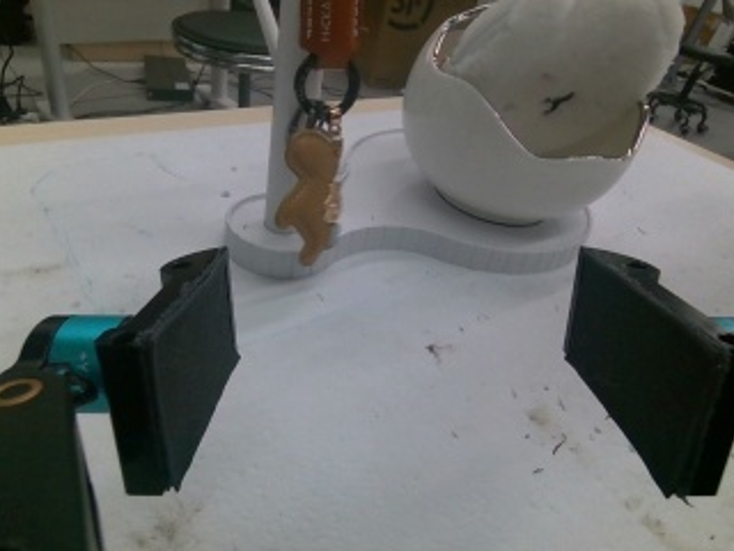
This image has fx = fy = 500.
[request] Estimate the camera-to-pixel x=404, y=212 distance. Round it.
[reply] 11 inches
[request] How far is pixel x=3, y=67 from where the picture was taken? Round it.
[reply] 72 inches
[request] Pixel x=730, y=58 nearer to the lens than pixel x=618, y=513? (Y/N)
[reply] N
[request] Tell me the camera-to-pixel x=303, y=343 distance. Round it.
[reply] 8 inches
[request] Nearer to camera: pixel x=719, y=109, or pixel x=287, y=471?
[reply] pixel x=287, y=471
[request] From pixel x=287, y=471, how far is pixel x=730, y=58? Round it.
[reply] 158 inches
